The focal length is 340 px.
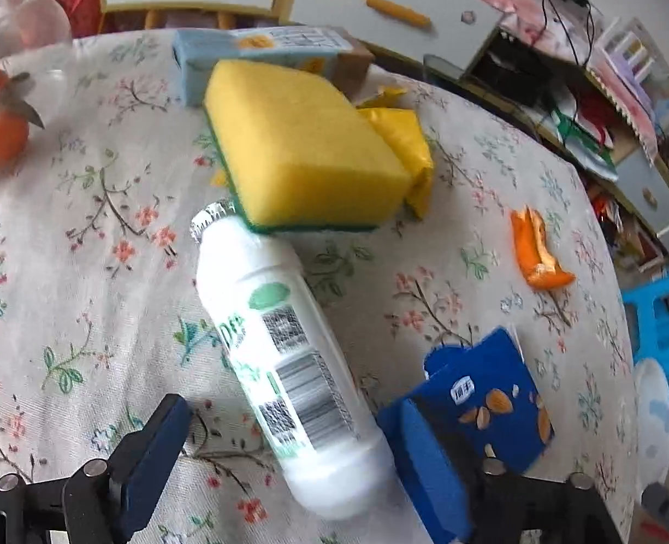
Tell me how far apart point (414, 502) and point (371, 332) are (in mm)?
76

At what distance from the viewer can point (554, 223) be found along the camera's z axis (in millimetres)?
247

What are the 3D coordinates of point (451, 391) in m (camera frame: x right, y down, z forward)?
(0.050, 0.048, 0.127)

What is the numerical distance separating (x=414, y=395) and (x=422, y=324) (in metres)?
0.04

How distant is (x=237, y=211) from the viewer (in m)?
0.11

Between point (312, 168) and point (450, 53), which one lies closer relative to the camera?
point (312, 168)

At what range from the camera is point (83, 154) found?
0.441 ft

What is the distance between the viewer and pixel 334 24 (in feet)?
1.70

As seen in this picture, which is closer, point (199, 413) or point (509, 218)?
point (199, 413)

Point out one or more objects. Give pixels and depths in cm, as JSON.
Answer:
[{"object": "orange peel", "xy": [537, 253], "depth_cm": 19.5}, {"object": "white plastic bottle", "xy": [286, 362], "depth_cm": 9.3}, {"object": "yellow wrapper", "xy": [401, 145], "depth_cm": 17.7}, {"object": "blue carton", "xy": [488, 407], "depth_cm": 13.0}, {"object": "light blue box", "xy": [264, 51], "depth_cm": 15.5}, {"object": "yellow sponge", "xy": [302, 145], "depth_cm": 9.9}]

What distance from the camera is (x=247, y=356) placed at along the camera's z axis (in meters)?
0.10

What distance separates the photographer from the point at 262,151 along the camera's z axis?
3.75 inches

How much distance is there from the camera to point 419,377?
14.5cm

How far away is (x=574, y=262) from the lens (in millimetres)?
235

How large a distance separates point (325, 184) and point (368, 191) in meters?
0.02

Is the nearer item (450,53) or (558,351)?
(558,351)

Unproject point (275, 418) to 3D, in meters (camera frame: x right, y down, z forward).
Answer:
(-0.017, 0.043, 0.091)

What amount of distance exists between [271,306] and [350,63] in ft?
0.56
